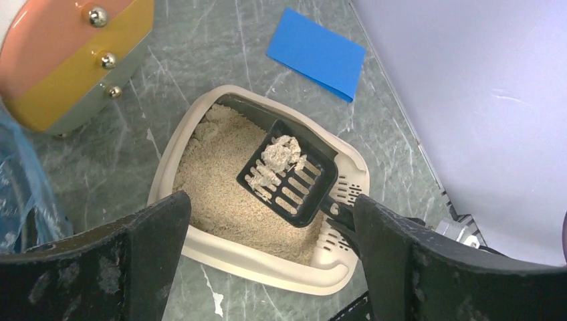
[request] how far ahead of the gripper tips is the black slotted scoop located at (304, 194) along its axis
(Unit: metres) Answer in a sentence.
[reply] In the gripper's forward direction, the gap from the tips to the black slotted scoop located at (304, 194) measures 0.131 metres.
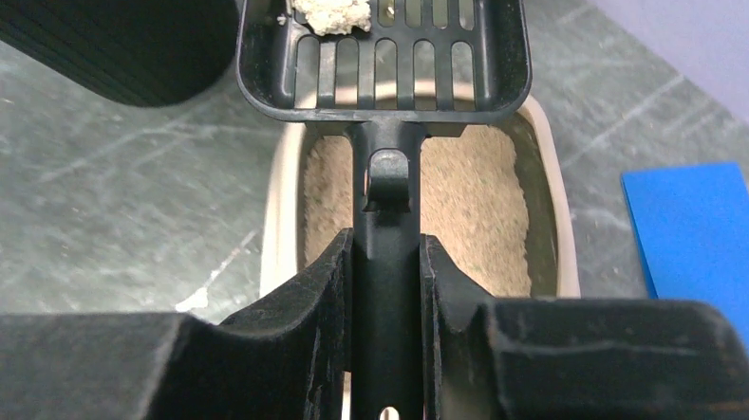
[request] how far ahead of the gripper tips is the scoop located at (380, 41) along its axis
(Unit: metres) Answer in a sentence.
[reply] In the gripper's forward direction, the gap from the tips to the scoop located at (380, 41) measures 0.073 metres.
